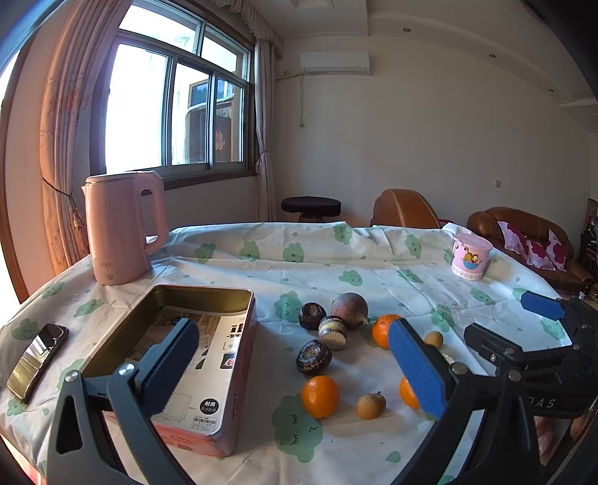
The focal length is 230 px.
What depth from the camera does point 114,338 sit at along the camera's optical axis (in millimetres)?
184

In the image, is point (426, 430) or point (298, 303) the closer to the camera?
point (426, 430)

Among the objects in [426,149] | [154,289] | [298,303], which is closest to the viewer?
[154,289]

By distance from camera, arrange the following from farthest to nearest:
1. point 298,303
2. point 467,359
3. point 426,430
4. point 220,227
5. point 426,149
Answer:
point 426,149, point 220,227, point 298,303, point 467,359, point 426,430

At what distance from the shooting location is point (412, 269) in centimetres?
44.8

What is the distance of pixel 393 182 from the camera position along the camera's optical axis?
2.29 metres

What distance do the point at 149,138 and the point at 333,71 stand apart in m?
2.12

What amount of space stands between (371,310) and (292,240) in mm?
236

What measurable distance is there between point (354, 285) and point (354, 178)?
228.4 cm

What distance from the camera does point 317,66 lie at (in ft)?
6.22

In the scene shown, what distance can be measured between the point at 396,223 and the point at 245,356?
140.1 cm

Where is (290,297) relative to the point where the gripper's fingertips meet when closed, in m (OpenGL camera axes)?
(-0.003, -0.031, -0.220)

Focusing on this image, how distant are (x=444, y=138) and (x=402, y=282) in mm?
2539

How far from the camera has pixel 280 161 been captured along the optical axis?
8.306 feet

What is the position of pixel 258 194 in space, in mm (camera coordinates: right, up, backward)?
(-374, 661, -2415)

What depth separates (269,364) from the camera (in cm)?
23.0

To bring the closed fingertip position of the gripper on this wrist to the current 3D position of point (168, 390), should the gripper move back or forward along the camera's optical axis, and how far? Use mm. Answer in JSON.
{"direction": "back", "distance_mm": 61}

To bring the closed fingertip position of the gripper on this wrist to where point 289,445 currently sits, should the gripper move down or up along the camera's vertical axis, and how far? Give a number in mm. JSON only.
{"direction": "down", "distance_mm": 120}

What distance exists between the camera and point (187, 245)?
1.529 ft

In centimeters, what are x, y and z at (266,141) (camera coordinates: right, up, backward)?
(-27.5, 119.9, -219.2)

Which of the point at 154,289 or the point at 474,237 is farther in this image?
the point at 474,237

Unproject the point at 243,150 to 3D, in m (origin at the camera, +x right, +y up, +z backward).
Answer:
(-0.513, 1.095, -2.167)

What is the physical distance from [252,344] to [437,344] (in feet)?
0.73

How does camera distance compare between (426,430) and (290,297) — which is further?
(290,297)

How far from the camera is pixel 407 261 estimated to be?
47.5 cm

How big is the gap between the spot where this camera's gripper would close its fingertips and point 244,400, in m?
0.12

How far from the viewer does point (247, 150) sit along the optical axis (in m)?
2.20
